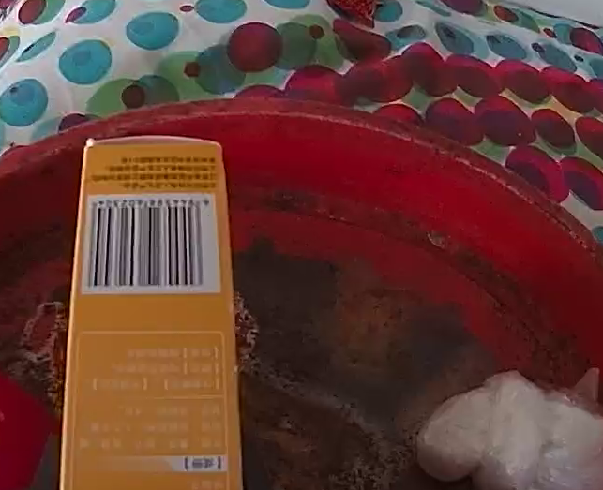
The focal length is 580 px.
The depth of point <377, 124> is twenty-one centimetres.
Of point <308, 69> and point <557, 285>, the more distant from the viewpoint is point <308, 69>.
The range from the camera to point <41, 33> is twenty-seven centimetres.
